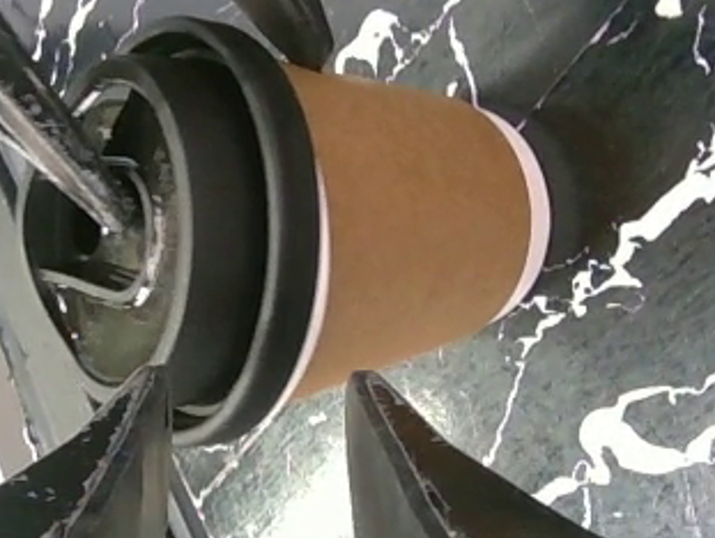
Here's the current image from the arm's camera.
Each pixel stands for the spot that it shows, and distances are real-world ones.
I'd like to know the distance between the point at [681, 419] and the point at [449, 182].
~7.7 cm
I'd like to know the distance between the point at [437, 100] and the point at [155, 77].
~7.6 cm
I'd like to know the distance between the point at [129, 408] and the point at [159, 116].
~6.1 cm
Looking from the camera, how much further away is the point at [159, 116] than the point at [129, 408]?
~3.9 cm
